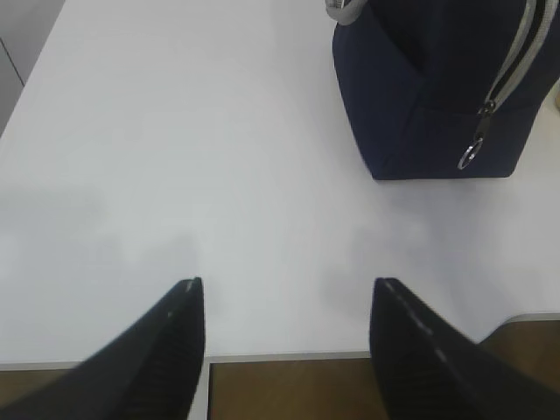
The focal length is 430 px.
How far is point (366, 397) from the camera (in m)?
0.25
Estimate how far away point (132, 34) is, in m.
0.44
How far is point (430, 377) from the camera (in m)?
0.08
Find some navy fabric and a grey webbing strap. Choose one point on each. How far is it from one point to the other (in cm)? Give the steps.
Navy fabric: at (418, 63), depth ≈ 26.3 cm
Grey webbing strap: at (345, 13), depth ≈ 31.4 cm
Offset in the image plane ≈ 6.4 cm
Depth offset = 31.4 - 26.3 = 5.1 cm
Straight-line distance = √(offset in the image plane² + depth offset²) = √(6.4² + 5.1²) = 8.2 cm
